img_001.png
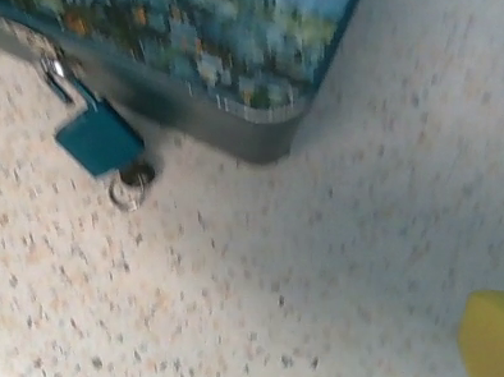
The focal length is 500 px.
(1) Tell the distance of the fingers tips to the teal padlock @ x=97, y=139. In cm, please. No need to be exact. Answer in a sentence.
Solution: The gap from the gripper tips to the teal padlock @ x=97, y=139 is around 11 cm.
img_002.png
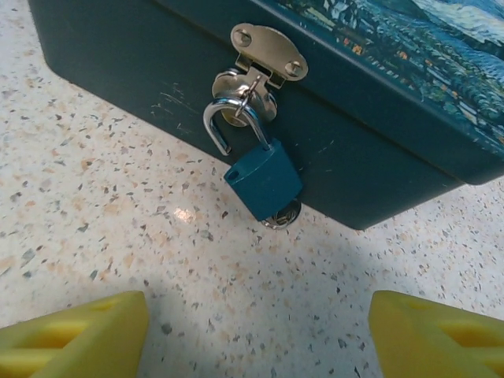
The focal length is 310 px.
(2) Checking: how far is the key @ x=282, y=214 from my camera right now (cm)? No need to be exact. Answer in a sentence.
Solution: Seen from the camera, the key @ x=282, y=214 lies at a depth of 14 cm.
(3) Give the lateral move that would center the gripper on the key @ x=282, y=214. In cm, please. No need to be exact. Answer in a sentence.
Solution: The TCP must translate sideways to align with the key @ x=282, y=214, by 1 cm to the right.
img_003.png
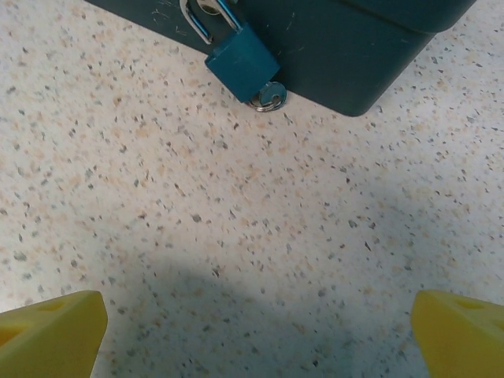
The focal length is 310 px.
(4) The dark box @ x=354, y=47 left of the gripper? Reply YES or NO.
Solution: NO
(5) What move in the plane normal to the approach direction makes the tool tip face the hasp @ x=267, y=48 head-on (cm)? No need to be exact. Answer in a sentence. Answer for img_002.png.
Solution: The in-plane displacement between the gripper axis and the hasp @ x=267, y=48 amounts to 0 cm to the right and 7 cm up.
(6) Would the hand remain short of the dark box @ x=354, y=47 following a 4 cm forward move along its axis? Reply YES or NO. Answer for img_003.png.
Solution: YES
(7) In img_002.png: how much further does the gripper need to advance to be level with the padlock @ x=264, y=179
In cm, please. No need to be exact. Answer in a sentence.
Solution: The fingertips would draw level with the padlock @ x=264, y=179 after a forward move of 4 cm.
